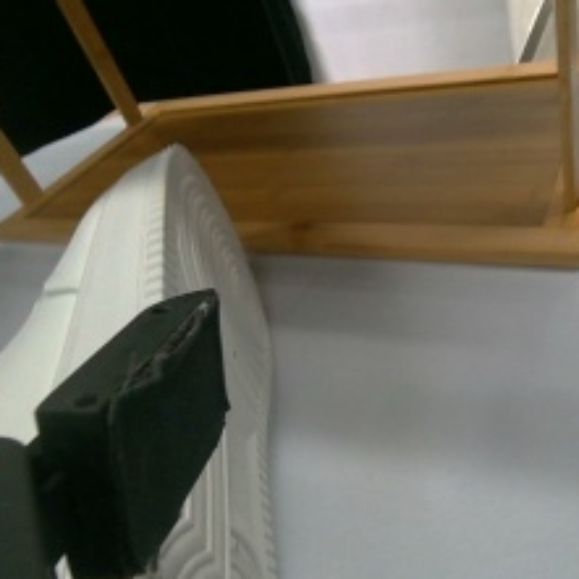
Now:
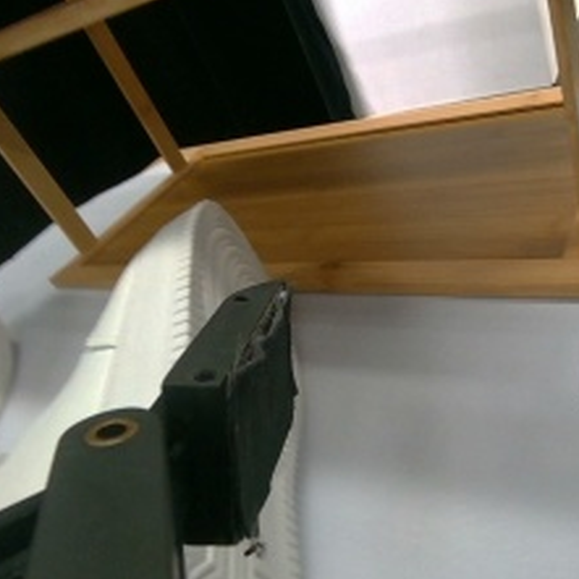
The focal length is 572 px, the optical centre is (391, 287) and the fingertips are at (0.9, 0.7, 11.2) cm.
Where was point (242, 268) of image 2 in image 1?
[213, 219]
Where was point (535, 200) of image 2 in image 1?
[514, 170]
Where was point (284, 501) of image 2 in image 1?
[258, 463]
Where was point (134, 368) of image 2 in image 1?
[102, 312]
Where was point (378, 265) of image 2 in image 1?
[351, 228]
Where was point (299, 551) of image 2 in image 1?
[273, 515]
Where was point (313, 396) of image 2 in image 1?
[283, 361]
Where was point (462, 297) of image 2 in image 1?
[439, 262]
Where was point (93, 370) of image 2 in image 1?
[53, 316]
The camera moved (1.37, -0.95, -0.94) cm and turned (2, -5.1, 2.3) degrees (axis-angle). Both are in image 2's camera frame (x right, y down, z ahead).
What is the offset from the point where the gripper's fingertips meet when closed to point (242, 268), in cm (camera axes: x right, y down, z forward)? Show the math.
In image 1: (213, 219)
Lens distortion: small
Without the rotation = (213, 219) rotated by (-2, 5.1, -2.3) degrees = (266, 247)
Disparity in x = 266 − 242 = 24 px
Pixels from centre = 266 − 391 = -125 px
Depth = (focal length × move right − pixels from centre × move ahead) / disparity = (572 × 1.37 − (-125) × (-0.94)) / 24 = (783.64 − 117.5) / 24 = 666.14 / 24 = 27.8 cm
Right of the camera = (x − centre x) × depth / focal length = (242 − 391) × 27.8 / 572 = -7.2 cm
Down from the camera = (y − centre y) × depth / focal length = (268 − 287) × 27.8 / 572 = -0.9 cm
From the fingertips = (right, down, depth) − fingertips = (-7.2, -0.9, 27.8) − (0.9, 0.7, 11.2) = (-8.1, -1.6, 16.6) cm
Between the fingers? no
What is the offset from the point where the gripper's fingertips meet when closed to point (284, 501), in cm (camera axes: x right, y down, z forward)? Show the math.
In image 1: (258, 463)
Lens distortion: small
Without the rotation = (258, 463) rotated by (-2, 5.1, -2.3) degrees = (317, 486)
Disparity in x = 317 − 284 = 33 px
Pixels from centre = 317 − 391 = -74 px
Depth = (focal length × move right − pixels from centre × move ahead) / disparity = (572 × 1.37 − (-74) × (-0.94)) / 33 = (783.64 − 69.56) / 33 = 714.08 / 33 = 21.6 cm
Right of the camera = (x − centre x) × depth / focal length = (284 − 391) × 21.6 / 572 = -4.0 cm
Down from the camera = (y − centre y) × depth / focal length = (501 − 287) × 21.6 / 572 = 8.1 cm
From the fingertips = (right, down, depth) − fingertips = (-4.0, 8.1, 21.6) − (0.9, 0.7, 11.2) = (-4.9, 7.4, 10.4) cm
Between the fingers? no
